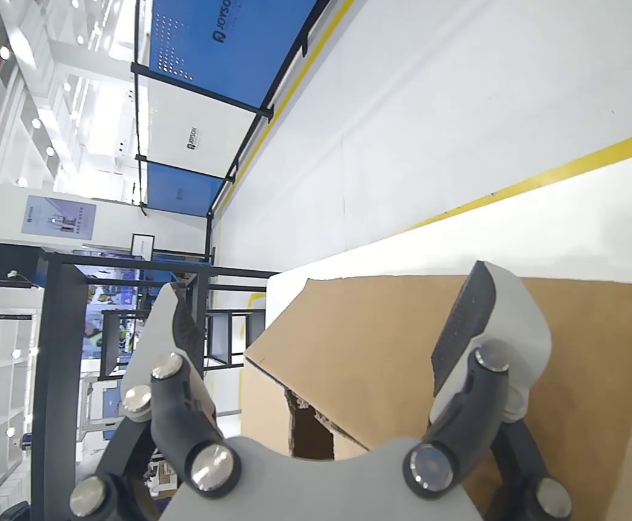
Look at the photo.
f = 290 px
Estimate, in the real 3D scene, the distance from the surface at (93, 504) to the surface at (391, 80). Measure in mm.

1608 mm.

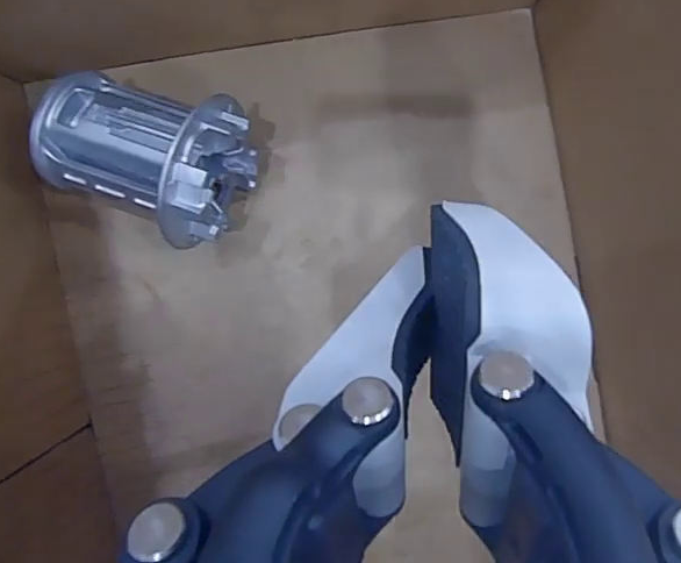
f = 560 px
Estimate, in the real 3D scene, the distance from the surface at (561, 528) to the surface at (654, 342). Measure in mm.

142 mm.

